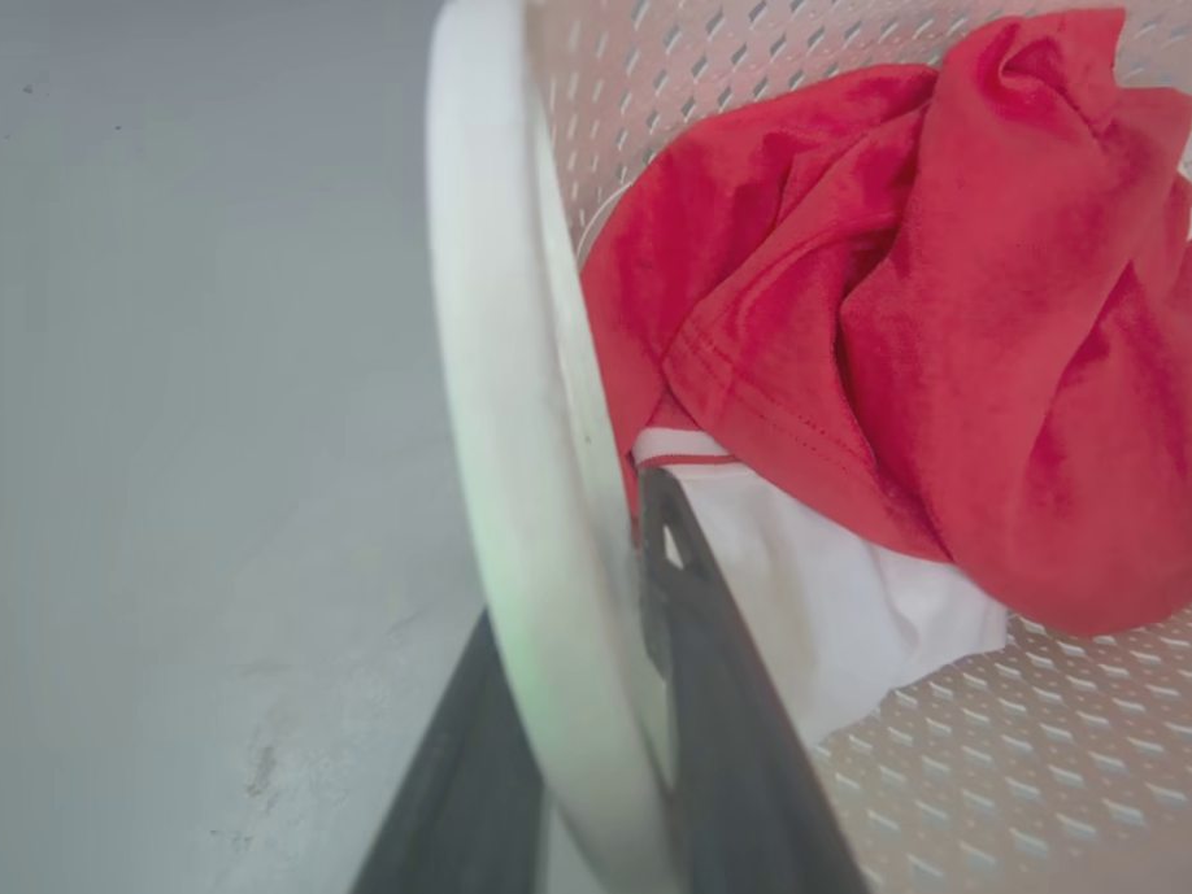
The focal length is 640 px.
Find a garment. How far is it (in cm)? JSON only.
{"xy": [910, 296], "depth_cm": 16.3}
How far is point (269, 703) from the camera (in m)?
0.20
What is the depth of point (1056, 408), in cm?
17.2
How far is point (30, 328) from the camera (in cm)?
19.8
